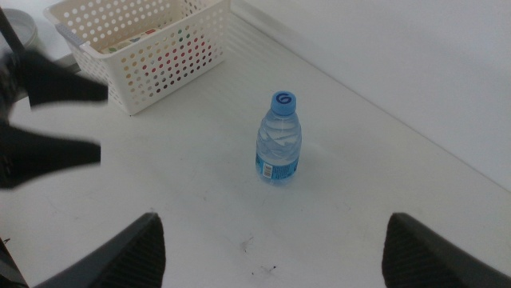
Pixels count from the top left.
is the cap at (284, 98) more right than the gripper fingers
Yes.

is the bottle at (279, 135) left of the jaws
No.

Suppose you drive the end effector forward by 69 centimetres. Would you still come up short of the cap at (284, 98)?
No.

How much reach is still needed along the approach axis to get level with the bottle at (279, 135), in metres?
Approx. 0.352 metres.

